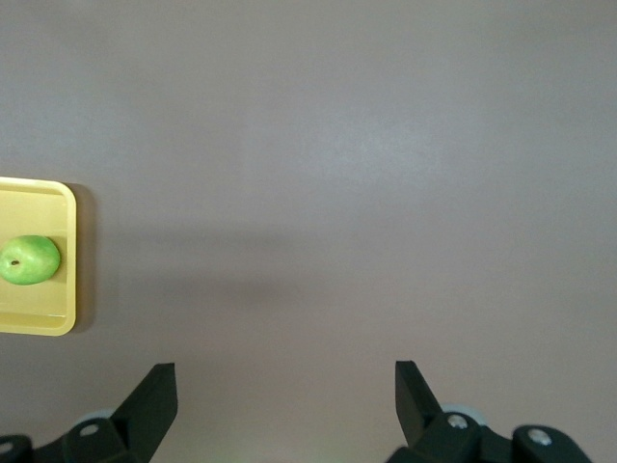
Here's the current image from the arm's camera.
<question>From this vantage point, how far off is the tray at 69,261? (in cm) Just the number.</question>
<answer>61</answer>
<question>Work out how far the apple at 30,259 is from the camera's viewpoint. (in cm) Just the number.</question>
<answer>57</answer>
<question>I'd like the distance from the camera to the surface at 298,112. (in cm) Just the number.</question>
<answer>61</answer>
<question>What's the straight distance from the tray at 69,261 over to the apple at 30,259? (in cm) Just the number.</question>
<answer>5</answer>
